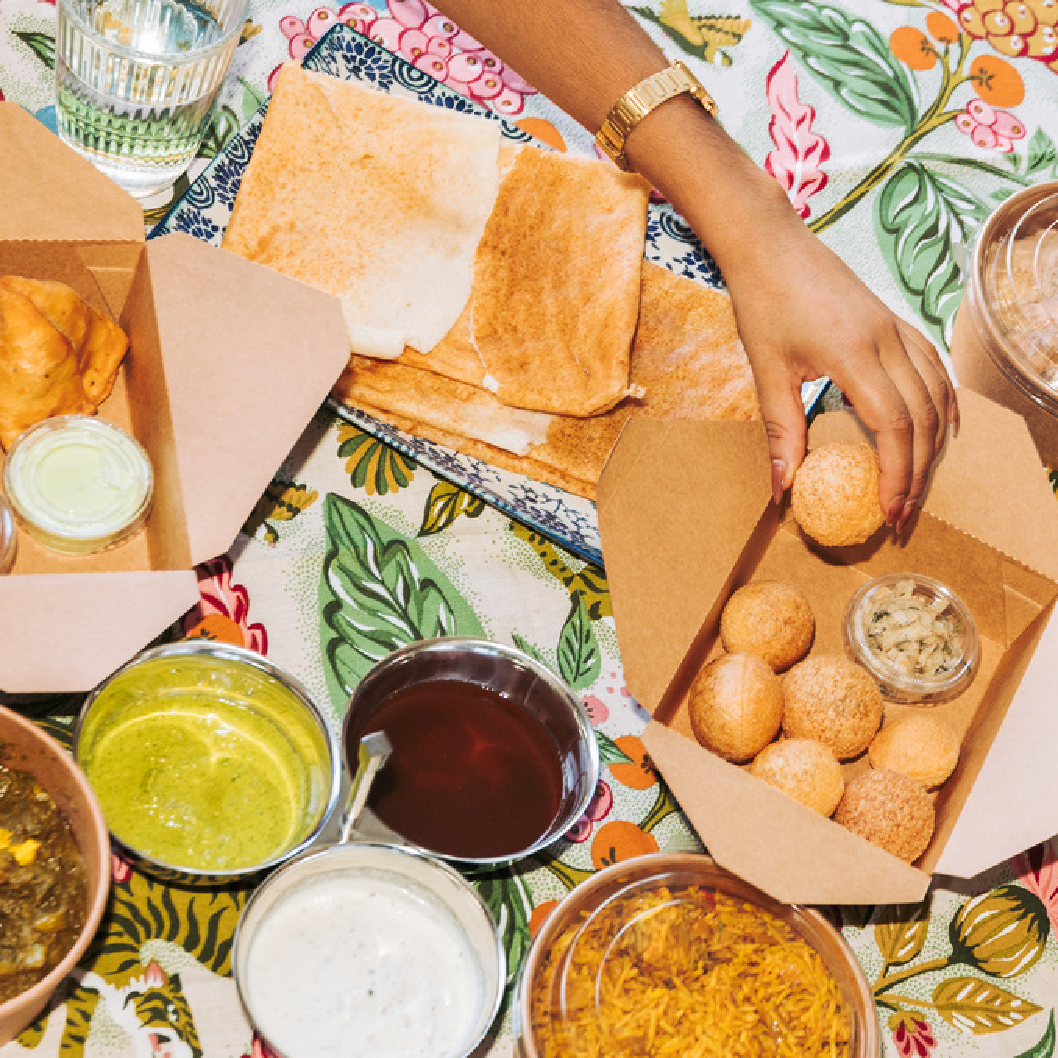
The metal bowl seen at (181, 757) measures 0.109 m across.
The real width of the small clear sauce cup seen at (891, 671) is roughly 0.069 m.
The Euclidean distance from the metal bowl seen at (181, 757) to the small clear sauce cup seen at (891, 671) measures 0.312 m.
